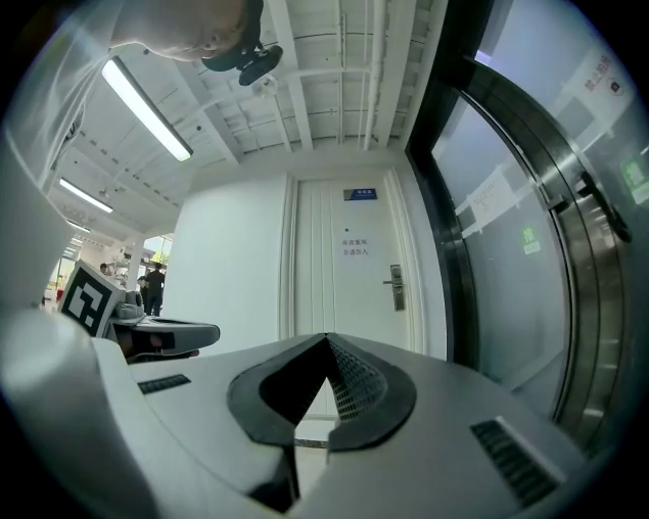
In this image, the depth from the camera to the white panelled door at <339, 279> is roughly 110 centimetres.
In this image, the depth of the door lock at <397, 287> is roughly 103 centimetres.
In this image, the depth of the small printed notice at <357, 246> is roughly 115 centimetres.
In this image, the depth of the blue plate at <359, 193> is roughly 127 centimetres.
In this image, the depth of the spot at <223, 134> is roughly 117 centimetres.
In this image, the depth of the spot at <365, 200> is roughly 124 centimetres.
